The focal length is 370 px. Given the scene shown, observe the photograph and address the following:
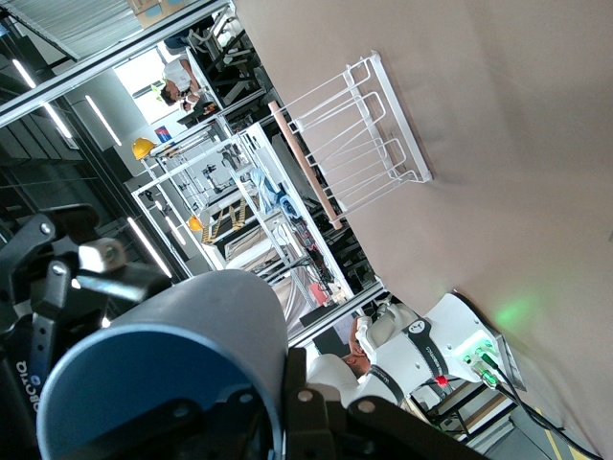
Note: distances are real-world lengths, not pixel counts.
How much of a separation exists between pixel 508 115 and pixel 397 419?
0.411 m

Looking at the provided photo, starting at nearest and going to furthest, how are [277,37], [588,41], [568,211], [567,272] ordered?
[588,41]
[568,211]
[567,272]
[277,37]

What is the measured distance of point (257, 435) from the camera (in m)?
0.106

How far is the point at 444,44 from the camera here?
1.446ft

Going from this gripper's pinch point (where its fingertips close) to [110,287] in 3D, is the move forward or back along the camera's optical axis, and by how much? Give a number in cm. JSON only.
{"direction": "forward", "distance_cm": 4.4}

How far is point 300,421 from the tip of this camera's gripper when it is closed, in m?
0.062

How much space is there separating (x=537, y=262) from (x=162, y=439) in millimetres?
548

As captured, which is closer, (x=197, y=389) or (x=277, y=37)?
(x=197, y=389)

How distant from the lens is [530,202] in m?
0.460

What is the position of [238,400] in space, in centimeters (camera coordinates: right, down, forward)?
(-2.2, 5.3, 11.6)

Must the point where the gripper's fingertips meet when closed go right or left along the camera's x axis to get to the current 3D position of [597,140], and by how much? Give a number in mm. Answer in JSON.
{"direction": "right", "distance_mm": 274}

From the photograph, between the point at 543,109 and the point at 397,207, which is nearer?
the point at 543,109

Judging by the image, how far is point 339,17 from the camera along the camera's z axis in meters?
0.633

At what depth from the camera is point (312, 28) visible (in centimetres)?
75.6

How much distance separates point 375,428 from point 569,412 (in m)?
0.792

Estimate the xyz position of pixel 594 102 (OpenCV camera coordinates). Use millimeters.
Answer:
(247, -112, 318)

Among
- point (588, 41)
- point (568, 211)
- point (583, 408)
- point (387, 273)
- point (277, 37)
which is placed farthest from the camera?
point (387, 273)

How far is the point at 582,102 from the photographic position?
327mm

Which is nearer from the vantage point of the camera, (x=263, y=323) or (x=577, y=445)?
(x=263, y=323)

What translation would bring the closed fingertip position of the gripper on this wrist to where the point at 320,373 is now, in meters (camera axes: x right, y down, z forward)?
(0.038, 0.278, 0.719)

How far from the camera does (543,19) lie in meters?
0.318

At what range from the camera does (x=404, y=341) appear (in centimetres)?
84.0

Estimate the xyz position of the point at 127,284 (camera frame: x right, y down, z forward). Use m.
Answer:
(-0.101, 0.029, 0.206)

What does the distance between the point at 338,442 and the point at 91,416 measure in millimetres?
97

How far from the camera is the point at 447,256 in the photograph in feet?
2.571

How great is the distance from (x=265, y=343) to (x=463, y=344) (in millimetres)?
761

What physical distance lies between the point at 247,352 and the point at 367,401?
40mm
